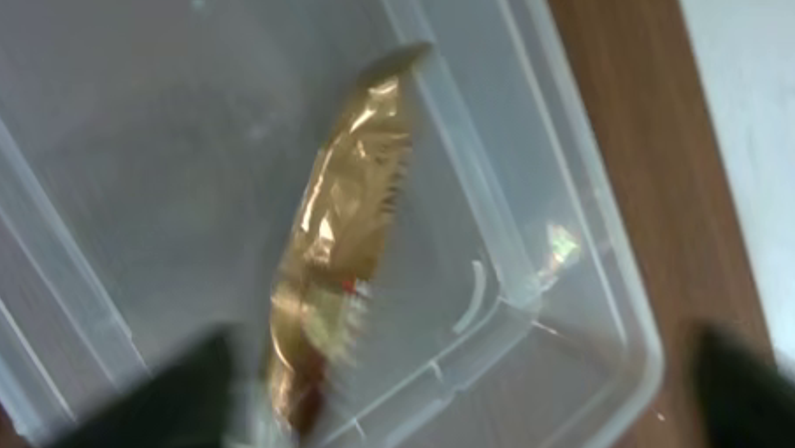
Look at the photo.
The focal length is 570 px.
Prompt: Length of the gold wrapper (longest side) (cm)? Roughly is fine. Reply in plain English.
Response: Around 18 cm, longest side.

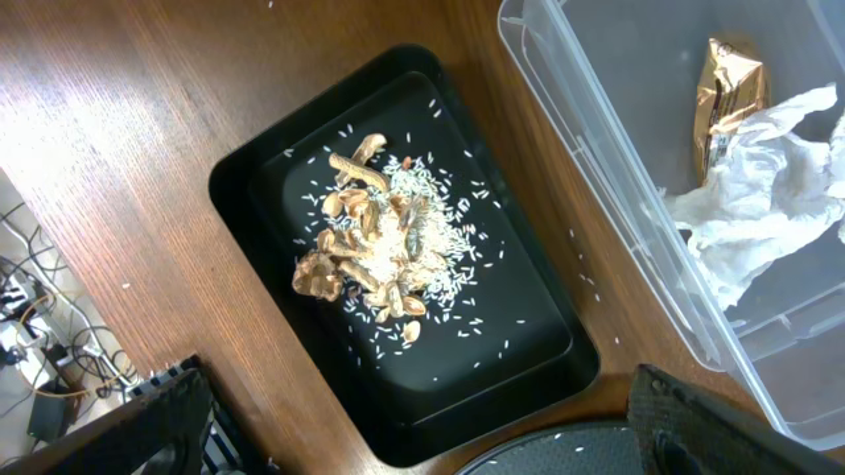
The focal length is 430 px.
Prompt: Length of the shallow black tray at pixel (427, 400) (longest side) (cm)? Roughly is fine. Reply in plain English.
Response: Around 28 cm, longest side.

